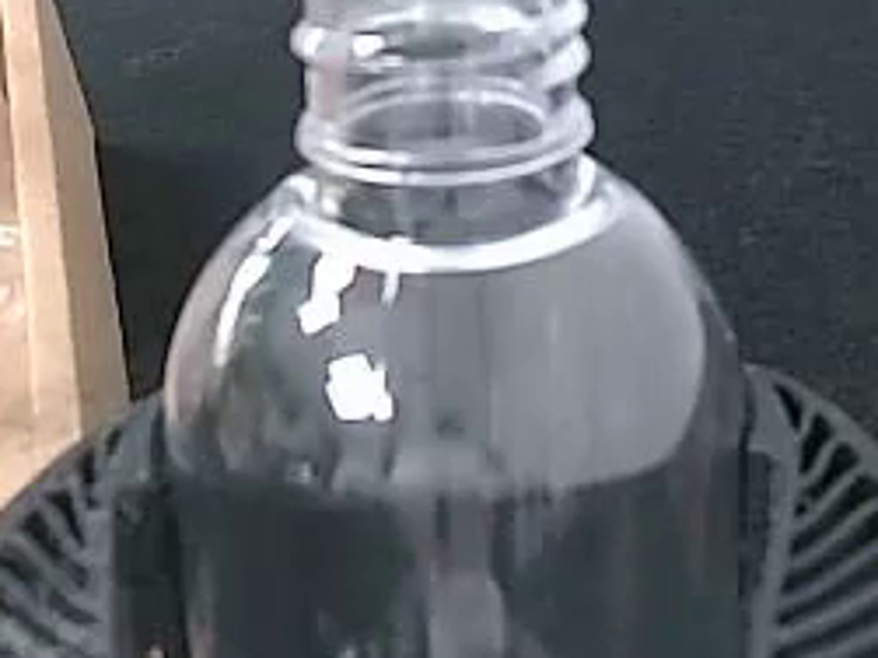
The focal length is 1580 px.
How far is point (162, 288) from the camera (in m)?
0.300
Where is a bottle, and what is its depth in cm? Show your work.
Pixel: (456, 400)
Opposite edges: (173, 474), (736, 474)
Size in the image = 736 - 173 = 563 px
Actual size: about 4.0 cm
Depth = focal length * actual size / size in the image = 1580 * 4.0 / 563 = 11.2 cm
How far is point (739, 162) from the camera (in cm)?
30.4
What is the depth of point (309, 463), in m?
0.106
